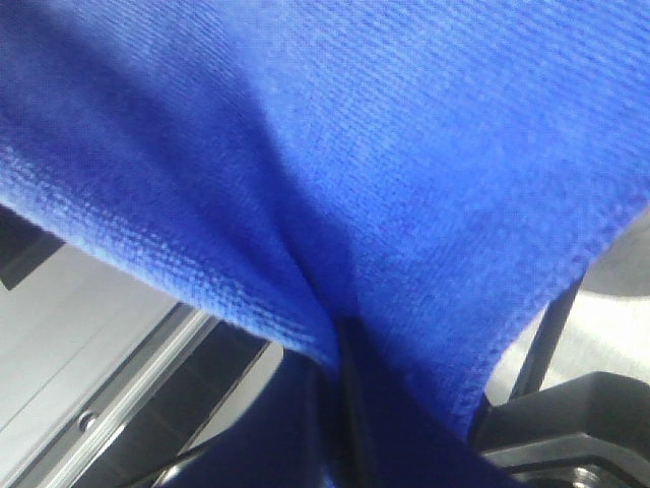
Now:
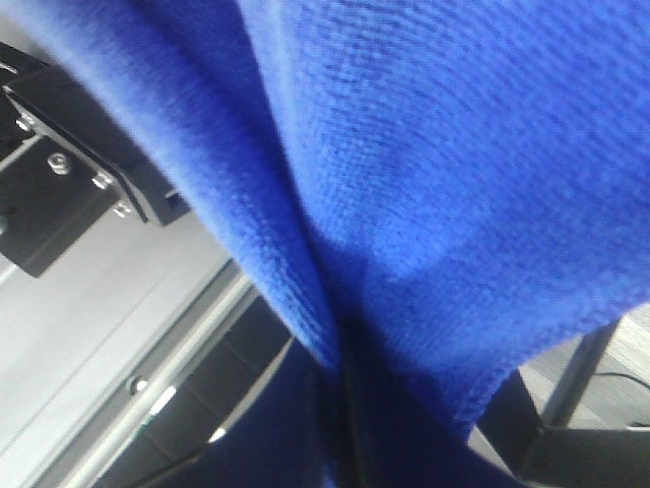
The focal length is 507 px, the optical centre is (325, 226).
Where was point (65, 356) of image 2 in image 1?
[19, 385]
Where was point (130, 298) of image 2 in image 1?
[89, 325]
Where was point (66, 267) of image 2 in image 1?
[24, 294]
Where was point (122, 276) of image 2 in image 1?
[81, 303]
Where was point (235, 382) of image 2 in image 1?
[197, 407]
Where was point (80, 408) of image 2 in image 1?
[33, 439]
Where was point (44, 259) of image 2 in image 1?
[16, 270]
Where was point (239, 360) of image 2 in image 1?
[201, 384]
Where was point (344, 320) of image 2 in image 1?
moved
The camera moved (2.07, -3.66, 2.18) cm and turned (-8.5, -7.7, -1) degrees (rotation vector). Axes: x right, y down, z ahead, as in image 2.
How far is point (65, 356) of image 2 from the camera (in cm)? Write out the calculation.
In image 1: (19, 385)
Lens distortion: small
With the camera's turn undone = (19, 385) rotated by (8.5, 7.7, 1) degrees = (112, 294)
Disparity in y = 294 − 356 = -62 px
Pixels from centre = 294 − 226 = 68 px
Depth = (focal length × move down − pixels from centre × move ahead) / disparity = (507 × (-3.66) − 68 × 2.18) / (-62) = (-1855.62 − 148.24) / (-62) = -2003.86 / (-62) = 32.3 cm
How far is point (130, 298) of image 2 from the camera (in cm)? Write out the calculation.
In image 1: (89, 325)
Lens distortion: small
With the camera's turn undone = (89, 325) rotated by (8.5, 7.7, 1) degrees = (170, 242)
Disparity in y = 242 − 298 = -56 px
Pixels from centre = 242 − 226 = 16 px
Depth = (focal length × move down − pixels from centre × move ahead) / disparity = (507 × (-3.66) − 16 × 2.18) / (-56) = (-1855.62 − 34.88) / (-56) = -1890.5 / (-56) = 33.8 cm
